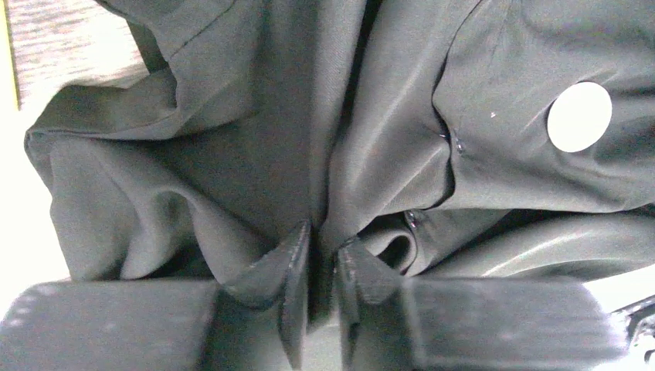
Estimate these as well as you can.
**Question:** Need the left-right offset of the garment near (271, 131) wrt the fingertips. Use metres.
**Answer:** left 0.024 metres

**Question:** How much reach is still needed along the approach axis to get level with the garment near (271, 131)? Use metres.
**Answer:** 0.044 metres

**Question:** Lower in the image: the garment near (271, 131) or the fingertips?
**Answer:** the fingertips

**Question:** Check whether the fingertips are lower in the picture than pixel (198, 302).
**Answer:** no

